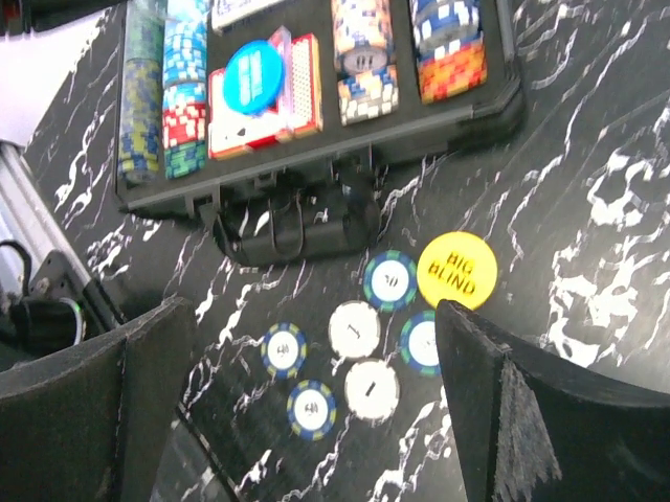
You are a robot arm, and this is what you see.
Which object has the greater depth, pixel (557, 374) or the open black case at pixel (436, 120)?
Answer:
The open black case at pixel (436, 120).
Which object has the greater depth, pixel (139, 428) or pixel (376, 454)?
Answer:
Pixel (376, 454).
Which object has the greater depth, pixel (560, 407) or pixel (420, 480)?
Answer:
Pixel (420, 480).
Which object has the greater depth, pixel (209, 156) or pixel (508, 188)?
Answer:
Pixel (209, 156).
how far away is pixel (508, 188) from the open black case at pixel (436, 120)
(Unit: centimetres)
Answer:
Approximately 6.8 centimeters.
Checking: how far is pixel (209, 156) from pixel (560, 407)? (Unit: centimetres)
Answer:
Approximately 30.9 centimeters.
